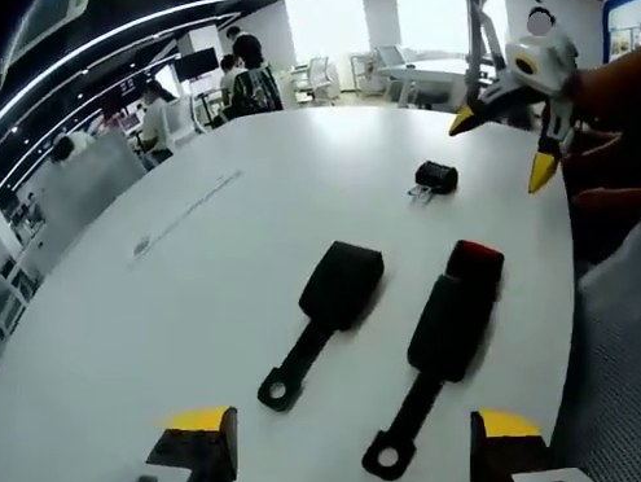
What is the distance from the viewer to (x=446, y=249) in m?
0.267

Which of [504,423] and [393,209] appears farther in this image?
[393,209]

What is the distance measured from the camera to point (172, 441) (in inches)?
2.65

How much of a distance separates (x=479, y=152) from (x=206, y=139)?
2.867 feet

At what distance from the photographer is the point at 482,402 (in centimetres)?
14.7

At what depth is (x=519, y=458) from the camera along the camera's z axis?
0.047 meters

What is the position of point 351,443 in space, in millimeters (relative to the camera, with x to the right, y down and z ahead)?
(18, 138, 150)

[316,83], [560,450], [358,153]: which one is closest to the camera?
[560,450]

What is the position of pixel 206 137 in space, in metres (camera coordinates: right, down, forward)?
(-0.427, -0.391, 0.913)

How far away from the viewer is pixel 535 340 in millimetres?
167

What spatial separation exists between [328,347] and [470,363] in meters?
0.117

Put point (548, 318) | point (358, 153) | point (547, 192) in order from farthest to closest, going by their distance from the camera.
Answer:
point (358, 153) > point (547, 192) > point (548, 318)

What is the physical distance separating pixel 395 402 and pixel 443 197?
0.269 meters

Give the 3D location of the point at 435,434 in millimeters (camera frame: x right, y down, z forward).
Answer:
(76, 130, 140)

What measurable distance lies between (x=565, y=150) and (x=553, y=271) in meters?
0.137

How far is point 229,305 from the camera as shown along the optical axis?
10.79 inches

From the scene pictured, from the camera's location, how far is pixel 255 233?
359 mm

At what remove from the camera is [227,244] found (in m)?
0.357

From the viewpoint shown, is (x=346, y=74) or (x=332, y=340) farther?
(x=346, y=74)

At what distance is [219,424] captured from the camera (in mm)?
80

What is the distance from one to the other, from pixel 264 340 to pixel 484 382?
0.190 metres

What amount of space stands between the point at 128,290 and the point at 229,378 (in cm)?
25.6

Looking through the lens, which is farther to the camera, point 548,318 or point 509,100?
point 509,100
